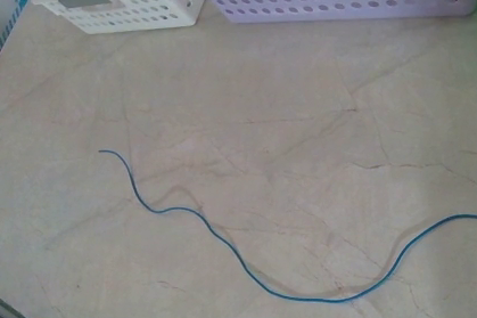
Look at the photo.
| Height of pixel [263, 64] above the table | 0.00 meters. |
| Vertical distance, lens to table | 0.31 meters. |
